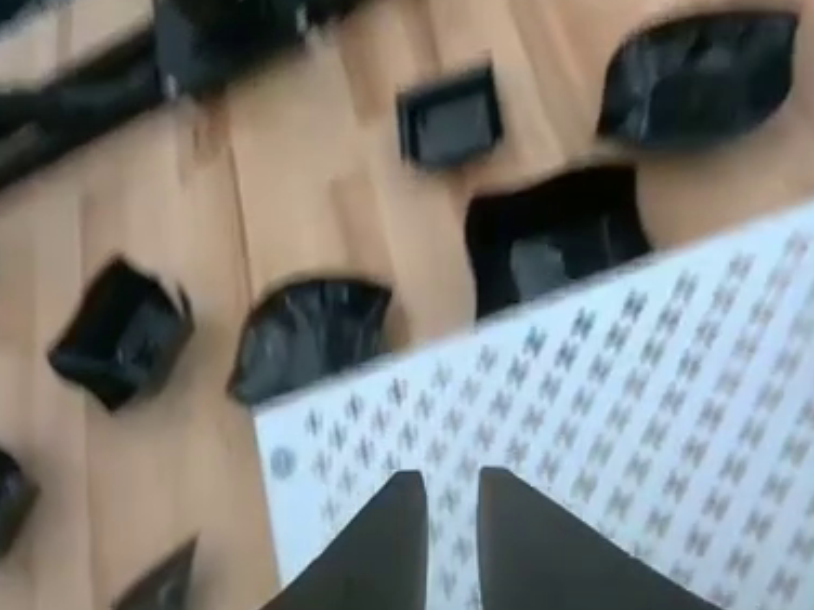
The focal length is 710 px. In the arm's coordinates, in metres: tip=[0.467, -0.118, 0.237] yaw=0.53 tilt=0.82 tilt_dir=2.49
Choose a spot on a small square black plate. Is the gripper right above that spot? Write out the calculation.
Small square black plate: pixel (447, 111)
Where the gripper would land: (609, 604)
Offset right in the image: about -0.060 m
Offset up in the image: about 0.282 m
Image right, in the arm's axes = (cos(yaw), sin(yaw)) = (cos(0.53), sin(0.53)) = (0.863, 0.506)
Image up, in the arm's axes = (-sin(yaw), cos(yaw)) = (-0.506, 0.863)
Move = offset right * image right + offset up * image up = -0.060 * (0.863, 0.506) + 0.282 * (-0.506, 0.863) = (-0.194, 0.213) m
New position = tip + move = (0.467, -0.118) + (-0.194, 0.213) = (0.273, 0.095) m
Length of the move = sqrt((-0.194)^2 + 0.213^2) = 0.288 m
Lined up (within 0.02 m)? 0.288 >= 0.02, so no
